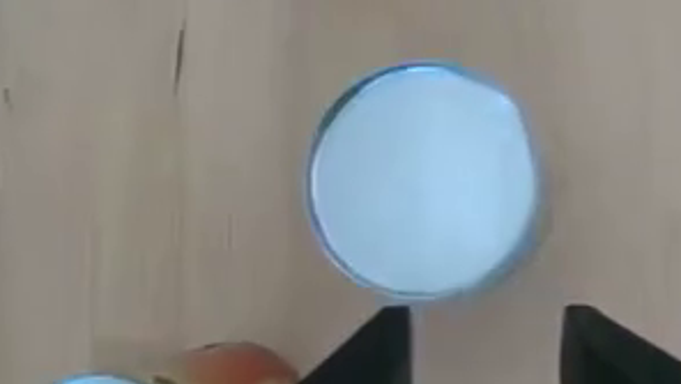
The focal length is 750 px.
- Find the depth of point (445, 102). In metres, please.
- 0.20 m
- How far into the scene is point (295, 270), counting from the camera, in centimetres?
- 31 cm
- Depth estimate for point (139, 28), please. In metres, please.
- 0.35 m
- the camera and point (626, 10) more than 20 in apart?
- Nope
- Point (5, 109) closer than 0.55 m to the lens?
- Yep
